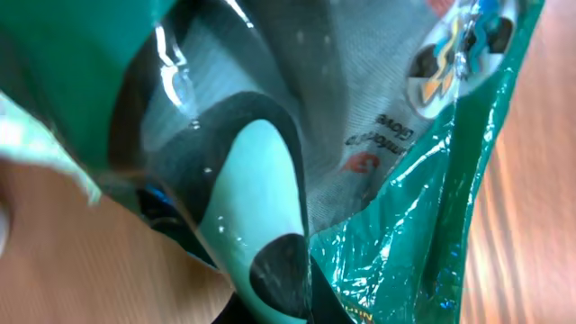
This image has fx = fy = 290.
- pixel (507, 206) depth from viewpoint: 22.6cm
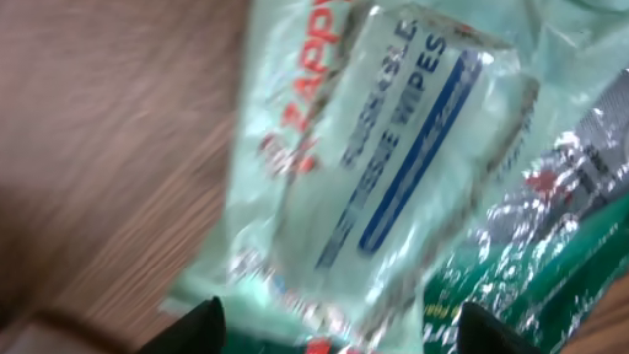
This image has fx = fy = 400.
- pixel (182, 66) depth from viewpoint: 11.8cm
